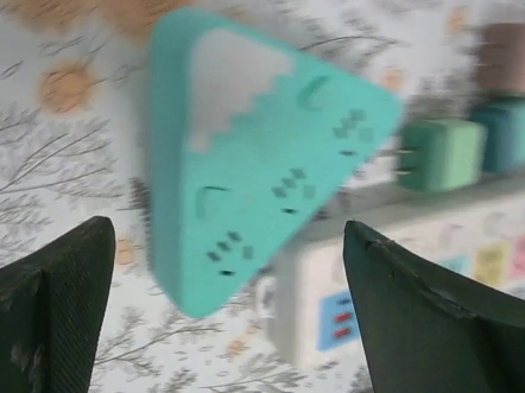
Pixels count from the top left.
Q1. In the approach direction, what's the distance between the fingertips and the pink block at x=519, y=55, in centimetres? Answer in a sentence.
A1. The approach-axis offset between the TCP and the pink block at x=519, y=55 is 15.7 centimetres.

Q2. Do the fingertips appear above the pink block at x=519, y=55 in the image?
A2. No.

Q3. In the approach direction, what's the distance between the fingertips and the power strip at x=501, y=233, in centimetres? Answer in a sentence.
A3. The approach-axis offset between the TCP and the power strip at x=501, y=233 is 8.8 centimetres.

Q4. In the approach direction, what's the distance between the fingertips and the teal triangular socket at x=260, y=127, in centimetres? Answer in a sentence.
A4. The approach-axis offset between the TCP and the teal triangular socket at x=260, y=127 is 5.8 centimetres.

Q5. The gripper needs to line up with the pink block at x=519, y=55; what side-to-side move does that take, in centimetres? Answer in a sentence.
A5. I need to move sideways to line up with the pink block at x=519, y=55, and the move is 17.9 centimetres to the right.

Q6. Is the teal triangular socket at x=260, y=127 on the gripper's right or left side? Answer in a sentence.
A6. Horizontally, the teal triangular socket at x=260, y=127 is offset from the gripper to the right.

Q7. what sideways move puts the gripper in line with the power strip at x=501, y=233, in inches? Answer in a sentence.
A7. The off-center distance of the power strip at x=501, y=233 from the gripper centerline is 7.3 inches to the right.

